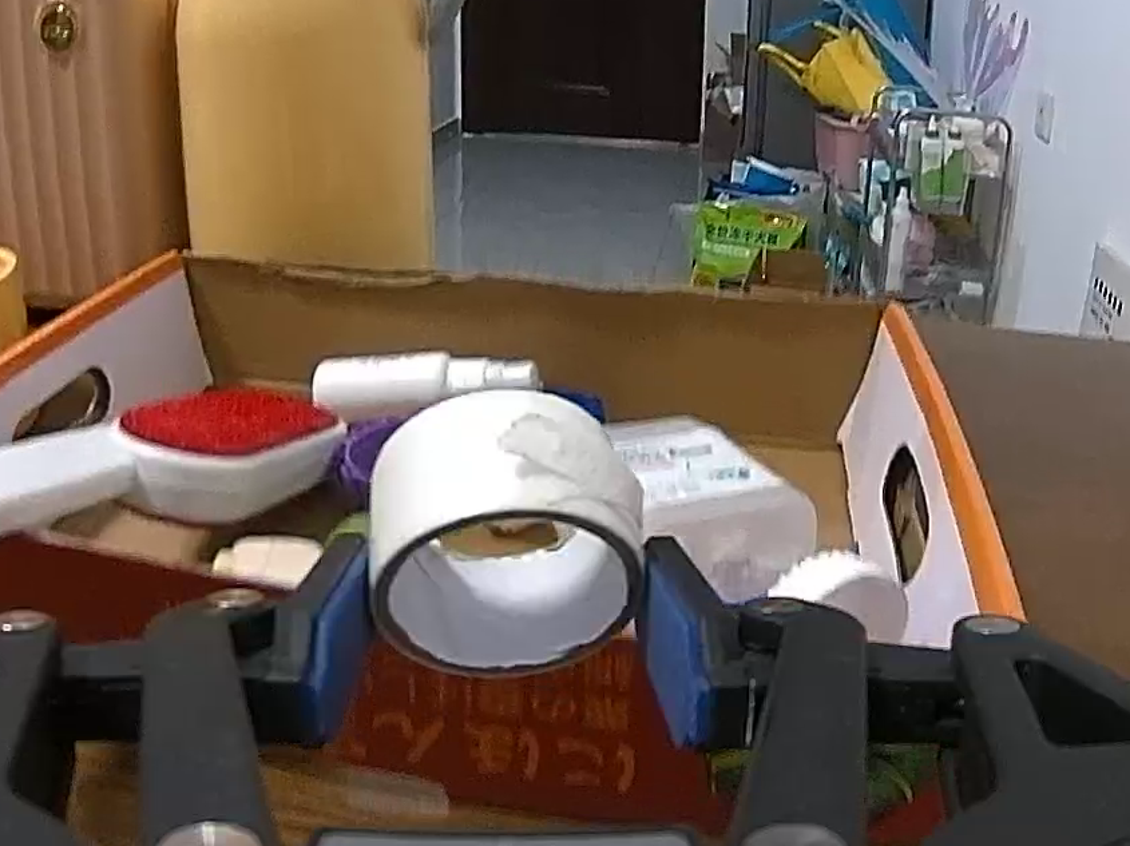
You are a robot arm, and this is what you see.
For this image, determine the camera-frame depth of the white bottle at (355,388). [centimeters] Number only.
41.8
